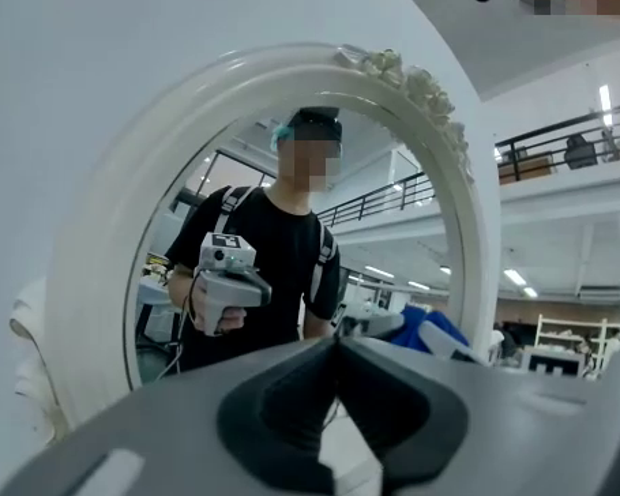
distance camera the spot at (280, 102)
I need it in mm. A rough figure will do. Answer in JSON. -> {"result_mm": 147}
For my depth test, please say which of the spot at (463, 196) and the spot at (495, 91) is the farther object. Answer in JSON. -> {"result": "spot at (495, 91)"}
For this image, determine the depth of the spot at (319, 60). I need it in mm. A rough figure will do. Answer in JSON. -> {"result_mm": 155}
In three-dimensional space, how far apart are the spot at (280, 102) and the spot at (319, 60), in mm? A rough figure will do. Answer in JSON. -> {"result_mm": 70}
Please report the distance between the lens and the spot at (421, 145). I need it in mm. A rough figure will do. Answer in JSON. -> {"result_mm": 289}
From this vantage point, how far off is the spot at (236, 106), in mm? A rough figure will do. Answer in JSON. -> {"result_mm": 126}
